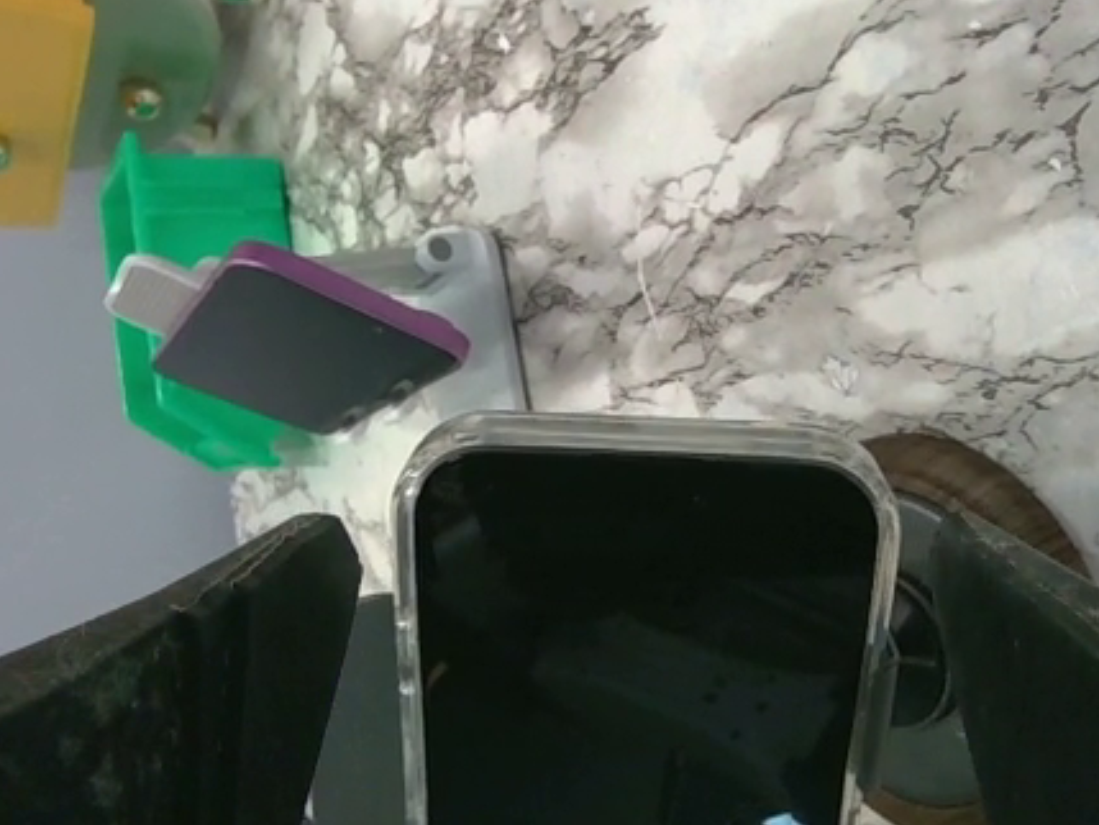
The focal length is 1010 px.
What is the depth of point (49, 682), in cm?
8.4
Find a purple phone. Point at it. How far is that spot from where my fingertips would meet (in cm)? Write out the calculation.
Where the fingertips would meet: at (636, 539), depth: about 14.9 cm
Purple phone: at (285, 336), depth: about 30.4 cm
Ahead = object depth - fingertip depth = 30.4 - 14.9 = 15.5 cm
Right of the fingertips: about -11.3 cm
Down from the fingertips: about -4.1 cm
Total distance = sqrt(ahead^2 + right^2 + down^2) = sqrt(15.5^2 + (-11.3)^2 + (-4.1)^2) = 19.6 cm
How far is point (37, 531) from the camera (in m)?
0.704
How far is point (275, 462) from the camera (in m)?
0.545
